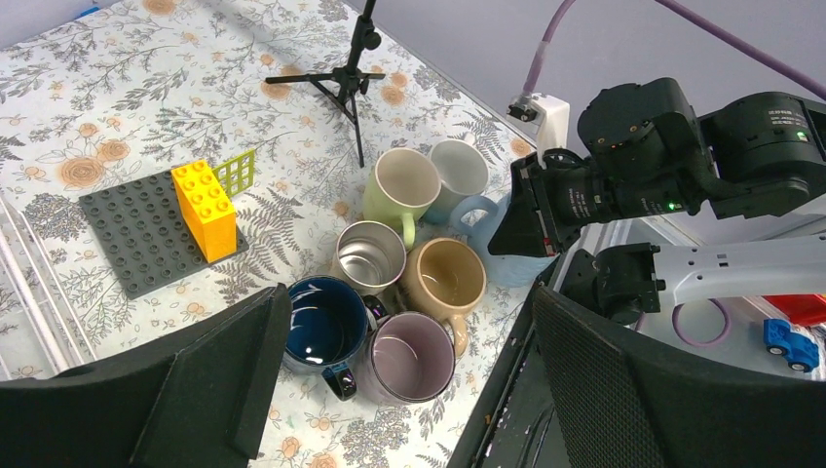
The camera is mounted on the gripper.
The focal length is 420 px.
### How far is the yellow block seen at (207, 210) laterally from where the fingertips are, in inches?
Left by 7.4 in.

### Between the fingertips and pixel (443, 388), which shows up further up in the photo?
The fingertips.

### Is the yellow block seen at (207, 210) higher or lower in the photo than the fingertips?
Higher.

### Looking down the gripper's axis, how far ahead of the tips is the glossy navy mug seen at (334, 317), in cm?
15.3 cm.

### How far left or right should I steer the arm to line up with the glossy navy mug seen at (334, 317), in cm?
Left by 8.8 cm.

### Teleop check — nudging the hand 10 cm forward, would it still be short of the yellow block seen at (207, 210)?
Yes.

